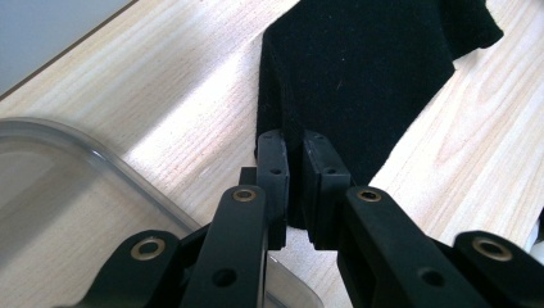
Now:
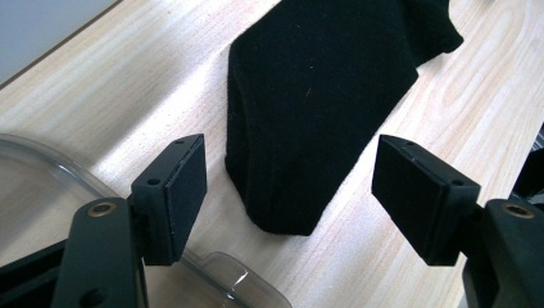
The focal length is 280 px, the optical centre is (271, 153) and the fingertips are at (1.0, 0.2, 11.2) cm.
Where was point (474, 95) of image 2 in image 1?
[511, 91]
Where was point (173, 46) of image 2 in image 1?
[205, 35]
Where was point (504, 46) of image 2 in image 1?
[543, 41]
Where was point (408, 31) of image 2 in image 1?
[444, 23]
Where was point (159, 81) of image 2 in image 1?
[191, 69]
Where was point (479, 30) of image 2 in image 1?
[517, 23]
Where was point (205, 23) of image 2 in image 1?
[237, 12]
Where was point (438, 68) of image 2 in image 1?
[473, 63]
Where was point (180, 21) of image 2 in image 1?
[212, 9]
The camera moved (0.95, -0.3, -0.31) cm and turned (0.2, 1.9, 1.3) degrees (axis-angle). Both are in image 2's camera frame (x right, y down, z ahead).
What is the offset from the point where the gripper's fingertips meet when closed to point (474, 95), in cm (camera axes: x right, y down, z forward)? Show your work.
Match in image 1: (511, 91)
Lens distortion: small
With the camera's turn undone = (511, 91) rotated by (-0.2, -1.9, -1.3) degrees = (494, 89)
Disparity in x = 494 - 474 = 20 px
Pixels from centre = 494 - 271 = 223 px
Depth = (focal length · move right - pixels from centre · move ahead) / disparity = (280 · 0.95 - 223 · (-0.31)) / 20 = (266 - (-69.13)) / 20 = 335.13 / 20 = 16.8 cm
Right of the camera = (x - centre x) · depth / focal length = (474 - 271) · 16.8 / 280 = 12.2 cm
Down from the camera = (y - centre y) · depth / focal length = (95 - 153) · 16.8 / 280 = -3.5 cm
Offset = (right, down, depth) - fingertips = (12.2, -3.5, 16.8) - (1.0, 0.2, 11.2) = (11.2, -3.7, 5.6) cm
Between the fingers? no
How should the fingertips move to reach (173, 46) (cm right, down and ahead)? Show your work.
Match in image 1: (205, 35)
Lens distortion: small
With the camera's turn undone = (205, 35) rotated by (-0.2, -1.9, -1.3) degrees = (193, 37)
Disparity in x = 193 - 173 = 20 px
Pixels from centre = 193 - 271 = -78 px
Depth = (focal length · move right - pixels from centre · move ahead) / disparity = (280 · 0.95 - (-78) · (-0.31)) / 20 = (266 - 24.18) / 20 = 241.82 / 20 = 12.1 cm
Right of the camera = (x - centre x) · depth / focal length = (173 - 271) · 12.1 / 280 = -4.2 cm
Down from the camera = (y - centre y) · depth / focal length = (46 - 153) · 12.1 / 280 = -4.6 cm
Offset = (right, down, depth) - fingertips = (-4.2, -4.6, 12.1) - (1.0, 0.2, 11.2) = (-5.2, -4.8, 0.9) cm
Between the fingers? no
